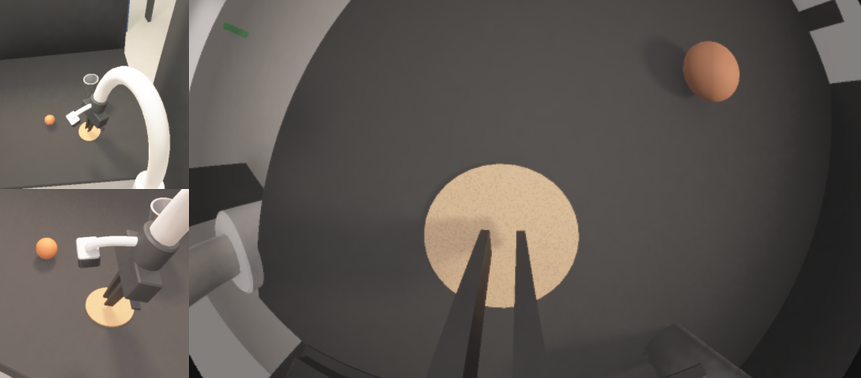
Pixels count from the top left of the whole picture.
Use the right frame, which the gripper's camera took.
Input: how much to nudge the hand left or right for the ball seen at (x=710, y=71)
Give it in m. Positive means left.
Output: -0.125
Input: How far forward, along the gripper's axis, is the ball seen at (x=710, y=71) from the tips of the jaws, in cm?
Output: 2.6
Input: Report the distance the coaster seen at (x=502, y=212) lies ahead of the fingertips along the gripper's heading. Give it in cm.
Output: 1.6
